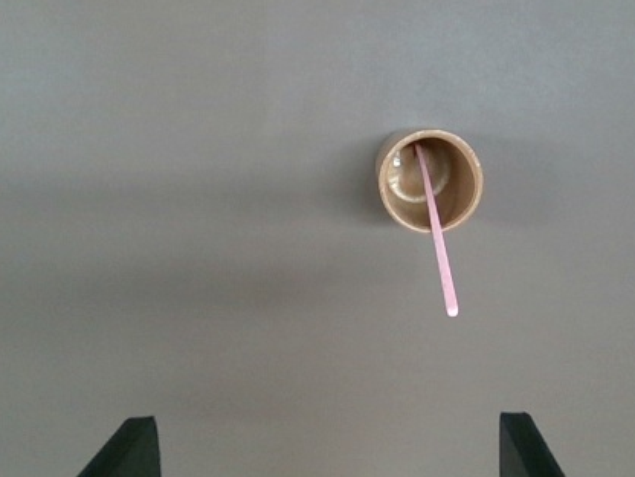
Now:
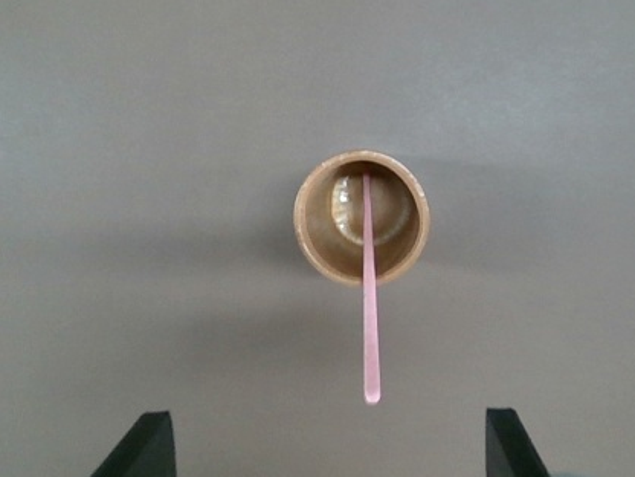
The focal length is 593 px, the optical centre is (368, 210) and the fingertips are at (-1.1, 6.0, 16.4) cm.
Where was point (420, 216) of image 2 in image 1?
[475, 181]
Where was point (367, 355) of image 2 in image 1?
[445, 285]
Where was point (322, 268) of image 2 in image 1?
[400, 219]
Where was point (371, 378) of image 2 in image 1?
[450, 299]
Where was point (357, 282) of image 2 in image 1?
[426, 230]
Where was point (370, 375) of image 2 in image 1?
[448, 297]
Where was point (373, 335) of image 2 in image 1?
[446, 269]
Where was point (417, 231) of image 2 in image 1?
[471, 192]
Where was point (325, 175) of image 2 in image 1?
[401, 146]
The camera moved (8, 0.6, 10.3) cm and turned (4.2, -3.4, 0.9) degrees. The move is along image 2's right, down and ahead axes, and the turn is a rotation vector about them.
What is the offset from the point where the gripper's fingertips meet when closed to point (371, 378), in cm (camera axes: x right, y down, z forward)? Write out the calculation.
In image 1: (450, 299)
Lens distortion: small
Corrected for the turn = (450, 299) rotated by (-4.2, 3.4, -0.9) degrees = (489, 344)
Shift in x = 489 - 371 = 118 px
Pixels from centre = 489 - 368 = 121 px
Depth = (focal length * move right - pixels from centre * move ahead) / shift = (593 * 8 - 121 * 10.3) / 118 = (4744 - 1246.3) / 118 = 3497.7 / 118 = 29.6 cm
Right of the camera = (x - centre x) * depth / focal length = (371 - 368) * 29.6 / 593 = 0.1 cm
Down from the camera = (y - centre y) * depth / focal length = (378 - 210) * 29.6 / 593 = 8.4 cm
From the fingertips = (right, down, depth) - fingertips = (0.1, 8.4, 29.6) - (-1.1, 6.0, 16.4) = (1.2, 2.4, 13.2) cm
Would closing now pinch that exact spot? no
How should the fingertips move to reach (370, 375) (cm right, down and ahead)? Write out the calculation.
In image 1: (448, 297)
Lens distortion: small
Corrected for the turn = (448, 297) rotated by (-4.2, 3.4, -0.9) degrees = (487, 342)
Shift in x = 487 - 370 = 117 px
Pixels from centre = 487 - 368 = 119 px
Depth = (focal length * move right - pixels from centre * move ahead) / shift = (593 * 8 - 119 * 10.3) / 117 = (4744 - 1225.7) / 117 = 3518.3 / 117 = 30.1 cm
Right of the camera = (x - centre x) * depth / focal length = (370 - 368) * 30.1 / 593 = 0.1 cm
Down from the camera = (y - centre y) * depth / focal length = (375 - 210) * 30.1 / 593 = 8.4 cm
From the fingertips = (right, down, depth) - fingertips = (0.1, 8.4, 30.1) - (-1.1, 6.0, 16.4) = (1.2, 2.4, 13.7) cm
Would closing now pinch that exact spot? no
